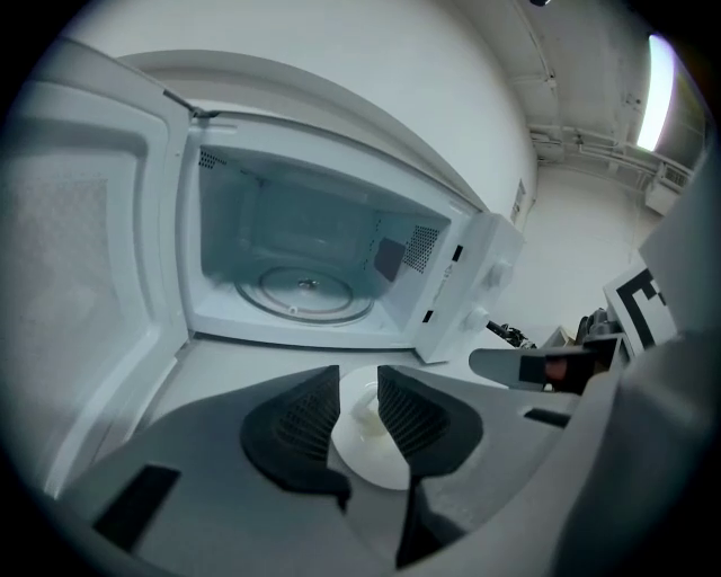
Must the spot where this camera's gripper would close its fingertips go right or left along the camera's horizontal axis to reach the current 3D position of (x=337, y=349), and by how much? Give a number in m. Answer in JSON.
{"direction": "left", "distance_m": 0.041}

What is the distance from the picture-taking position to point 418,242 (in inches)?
9.87

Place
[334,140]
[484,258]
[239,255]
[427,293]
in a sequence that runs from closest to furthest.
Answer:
[334,140]
[484,258]
[427,293]
[239,255]

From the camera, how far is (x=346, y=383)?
0.611 ft

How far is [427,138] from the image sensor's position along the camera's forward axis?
0.728 m

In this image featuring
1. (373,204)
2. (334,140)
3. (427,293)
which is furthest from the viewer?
(373,204)

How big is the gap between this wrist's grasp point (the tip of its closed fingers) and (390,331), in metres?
0.145

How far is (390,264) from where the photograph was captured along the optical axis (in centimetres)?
31.9

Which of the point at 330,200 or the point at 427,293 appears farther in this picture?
the point at 330,200

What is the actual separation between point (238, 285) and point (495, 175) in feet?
6.551

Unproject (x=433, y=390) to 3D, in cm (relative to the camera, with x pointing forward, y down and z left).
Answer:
(6.5, 4.7, -3.3)

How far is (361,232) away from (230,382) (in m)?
0.405

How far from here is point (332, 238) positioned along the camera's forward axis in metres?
0.422

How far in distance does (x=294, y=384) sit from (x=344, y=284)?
30.1 centimetres

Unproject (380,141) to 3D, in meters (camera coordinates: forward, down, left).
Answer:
(0.777, -0.805, -0.116)

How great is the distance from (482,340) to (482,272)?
0.332 m

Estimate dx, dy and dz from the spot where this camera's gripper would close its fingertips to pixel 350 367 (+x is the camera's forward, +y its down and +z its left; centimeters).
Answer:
(11.0, 6.0, 2.0)

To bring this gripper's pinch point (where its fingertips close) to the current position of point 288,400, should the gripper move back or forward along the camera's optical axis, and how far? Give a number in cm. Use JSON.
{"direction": "back", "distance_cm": 5.2}

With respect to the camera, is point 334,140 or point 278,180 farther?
point 278,180

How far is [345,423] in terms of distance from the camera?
14.2 centimetres

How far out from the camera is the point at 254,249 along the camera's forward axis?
0.360 metres

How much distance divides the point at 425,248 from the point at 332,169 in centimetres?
16.3

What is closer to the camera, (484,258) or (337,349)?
(484,258)

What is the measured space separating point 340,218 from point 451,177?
3.750 ft

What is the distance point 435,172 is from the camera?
102.5 centimetres

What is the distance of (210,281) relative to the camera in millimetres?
189

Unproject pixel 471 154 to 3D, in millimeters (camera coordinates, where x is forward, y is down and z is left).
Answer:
(925, -956, -817)
